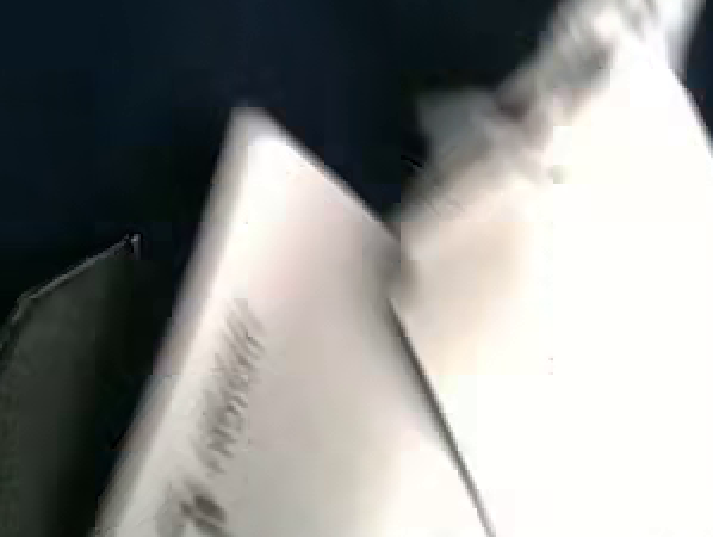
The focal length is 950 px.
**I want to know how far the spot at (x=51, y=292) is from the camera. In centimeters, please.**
7.9 cm

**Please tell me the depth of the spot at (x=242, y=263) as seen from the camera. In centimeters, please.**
9.2 cm

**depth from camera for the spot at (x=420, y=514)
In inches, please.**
4.2 in

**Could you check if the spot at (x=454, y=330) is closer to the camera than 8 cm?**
no

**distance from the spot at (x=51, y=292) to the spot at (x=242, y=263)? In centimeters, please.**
2.0 cm

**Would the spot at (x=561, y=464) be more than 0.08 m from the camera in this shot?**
yes

